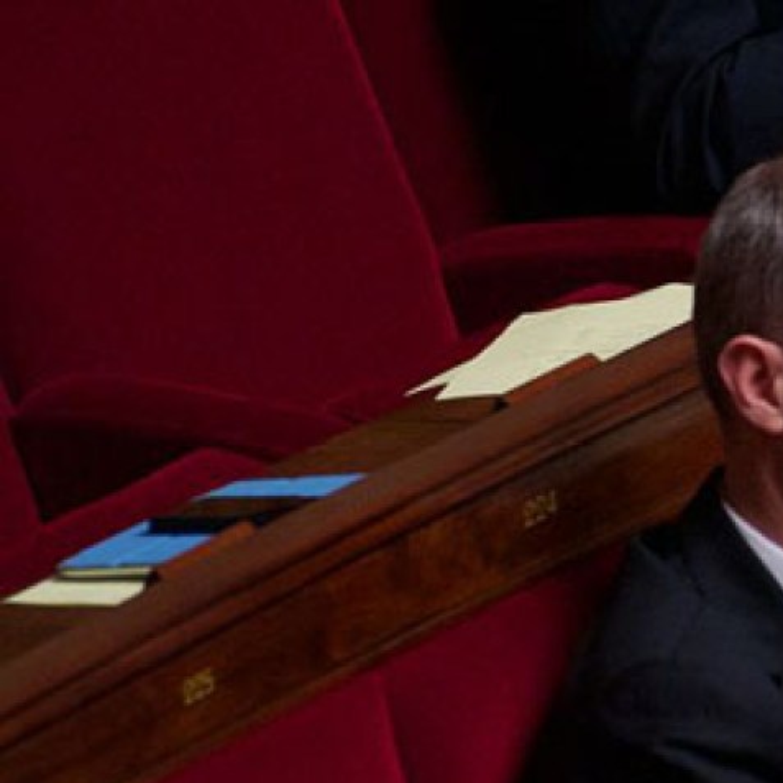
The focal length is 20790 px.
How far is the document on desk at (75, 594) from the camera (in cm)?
1138.2
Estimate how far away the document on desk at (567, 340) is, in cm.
1196.8
